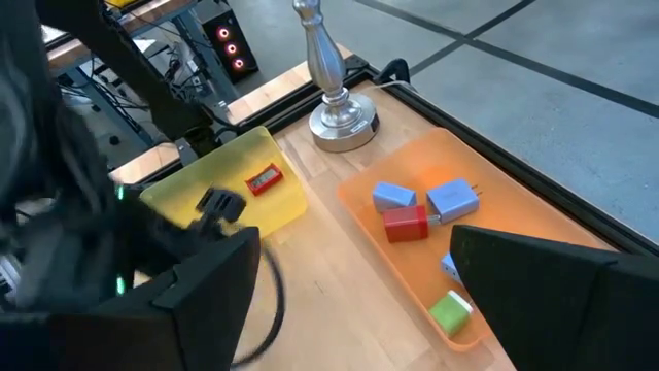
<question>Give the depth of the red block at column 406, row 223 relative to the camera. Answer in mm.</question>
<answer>434 mm.</answer>
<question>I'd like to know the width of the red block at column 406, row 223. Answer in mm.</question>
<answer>55 mm.</answer>
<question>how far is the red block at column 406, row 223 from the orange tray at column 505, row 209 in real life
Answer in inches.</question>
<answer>5.3 in.</answer>
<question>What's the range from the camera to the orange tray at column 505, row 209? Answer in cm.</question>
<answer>44.2 cm.</answer>
